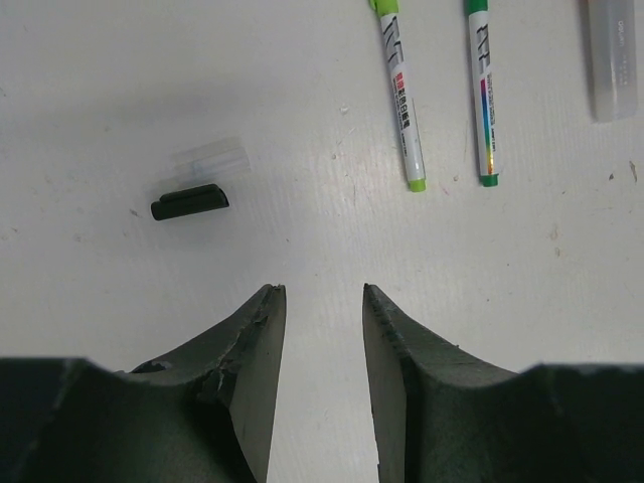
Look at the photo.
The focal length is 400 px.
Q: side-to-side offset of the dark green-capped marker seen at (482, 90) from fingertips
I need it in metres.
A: 0.092 metres to the right
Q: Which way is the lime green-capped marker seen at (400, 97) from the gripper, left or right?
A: right
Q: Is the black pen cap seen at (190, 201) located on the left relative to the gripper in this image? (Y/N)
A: Y
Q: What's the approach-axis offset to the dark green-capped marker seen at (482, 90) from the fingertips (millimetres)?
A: 136 millimetres
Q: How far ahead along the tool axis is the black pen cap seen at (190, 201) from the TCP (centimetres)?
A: 7.6 centimetres
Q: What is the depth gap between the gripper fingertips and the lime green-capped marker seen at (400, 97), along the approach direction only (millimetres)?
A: 128 millimetres
